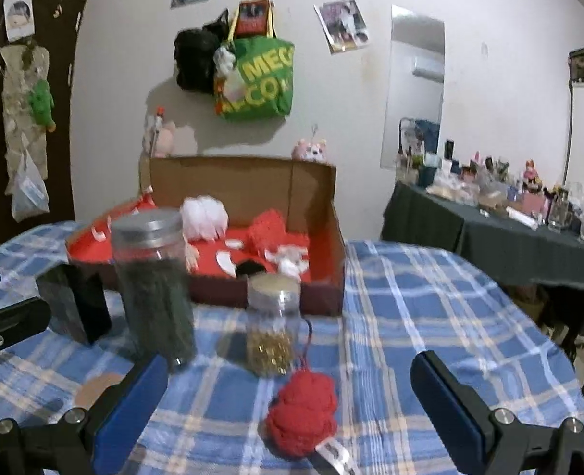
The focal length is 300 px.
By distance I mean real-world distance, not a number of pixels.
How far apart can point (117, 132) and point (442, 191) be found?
160.8cm

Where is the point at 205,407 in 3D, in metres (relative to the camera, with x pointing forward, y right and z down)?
(0.185, -0.064, 0.125)

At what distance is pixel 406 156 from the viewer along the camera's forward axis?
1.335 meters

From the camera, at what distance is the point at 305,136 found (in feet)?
4.392

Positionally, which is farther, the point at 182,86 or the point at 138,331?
the point at 182,86

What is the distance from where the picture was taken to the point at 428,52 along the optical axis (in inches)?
45.66

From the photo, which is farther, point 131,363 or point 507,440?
point 131,363

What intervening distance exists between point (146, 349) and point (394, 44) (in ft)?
5.087

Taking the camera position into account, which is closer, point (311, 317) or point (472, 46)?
point (311, 317)

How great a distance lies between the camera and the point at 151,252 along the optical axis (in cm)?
18.0

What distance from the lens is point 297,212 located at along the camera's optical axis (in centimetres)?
54.0

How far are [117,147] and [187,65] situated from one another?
0.629m

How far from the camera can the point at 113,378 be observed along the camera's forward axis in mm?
186

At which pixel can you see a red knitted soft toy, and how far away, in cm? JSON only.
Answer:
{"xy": [301, 412], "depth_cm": 16.1}

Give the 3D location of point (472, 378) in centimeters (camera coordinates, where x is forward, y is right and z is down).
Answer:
(21.4, 17.1, 12.6)

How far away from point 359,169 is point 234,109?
645mm

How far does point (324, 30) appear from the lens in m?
1.155

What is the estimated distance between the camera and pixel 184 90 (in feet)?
4.140

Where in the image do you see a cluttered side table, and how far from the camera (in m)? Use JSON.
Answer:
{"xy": [503, 234], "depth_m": 0.749}
